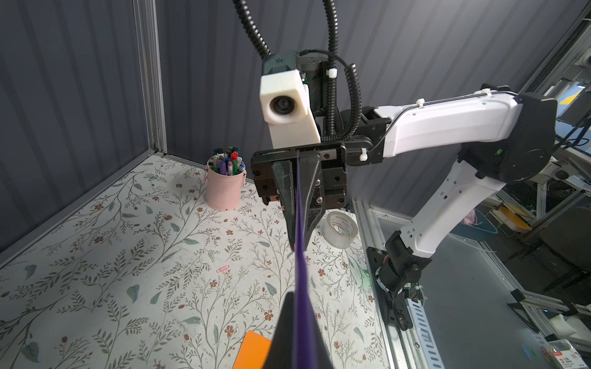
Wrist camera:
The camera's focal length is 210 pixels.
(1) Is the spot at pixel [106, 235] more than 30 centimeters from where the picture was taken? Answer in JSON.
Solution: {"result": true}
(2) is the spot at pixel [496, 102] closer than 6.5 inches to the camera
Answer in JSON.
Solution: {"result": false}
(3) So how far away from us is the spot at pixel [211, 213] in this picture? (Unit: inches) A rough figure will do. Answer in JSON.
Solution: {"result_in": 22}
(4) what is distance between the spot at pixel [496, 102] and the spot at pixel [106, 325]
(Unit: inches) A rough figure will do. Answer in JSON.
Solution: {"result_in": 26}
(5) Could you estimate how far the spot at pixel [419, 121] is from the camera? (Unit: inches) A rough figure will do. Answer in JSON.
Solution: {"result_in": 11}
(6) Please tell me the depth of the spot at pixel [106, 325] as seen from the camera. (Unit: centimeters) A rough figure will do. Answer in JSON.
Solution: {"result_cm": 33}
